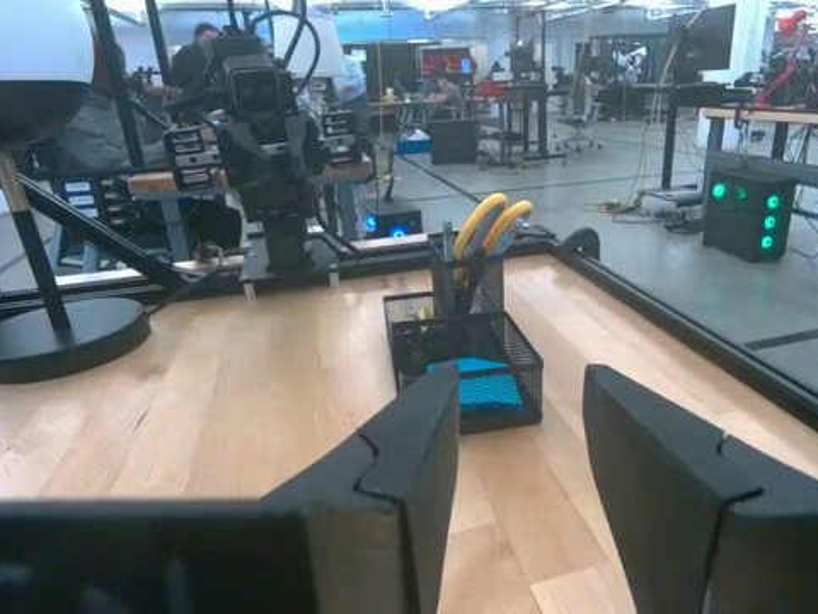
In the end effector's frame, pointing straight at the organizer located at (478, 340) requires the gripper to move down.
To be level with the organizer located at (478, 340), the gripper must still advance 355 mm.
